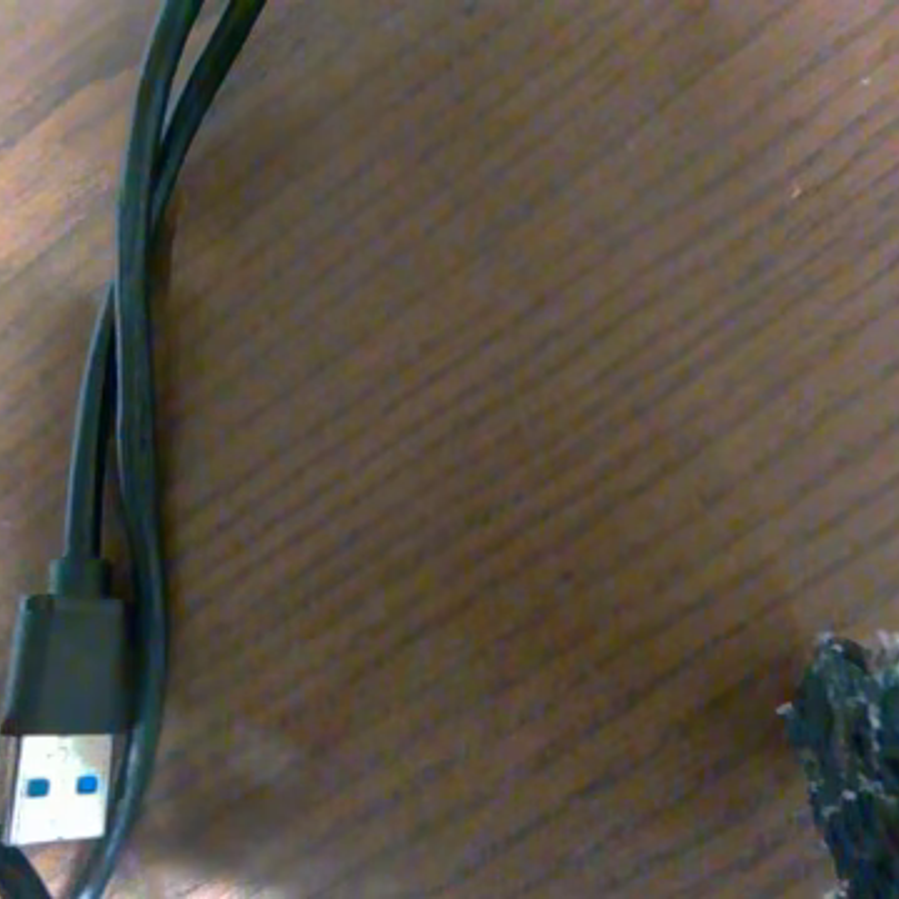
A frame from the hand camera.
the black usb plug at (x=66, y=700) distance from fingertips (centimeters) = 4.2
